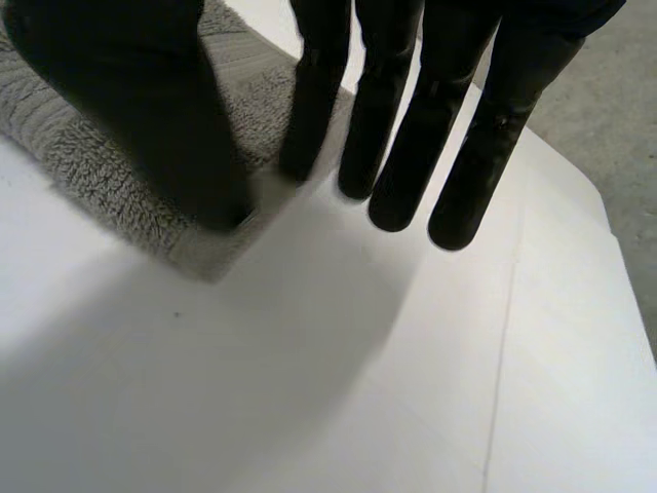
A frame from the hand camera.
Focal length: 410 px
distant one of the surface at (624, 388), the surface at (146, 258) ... The surface at (624, 388).
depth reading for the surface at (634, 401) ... 24.8 cm.
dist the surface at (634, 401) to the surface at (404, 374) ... 18.4 cm.
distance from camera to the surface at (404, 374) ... 16.7 cm.
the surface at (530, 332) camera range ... 23.4 cm.
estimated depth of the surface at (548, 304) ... 26.6 cm.
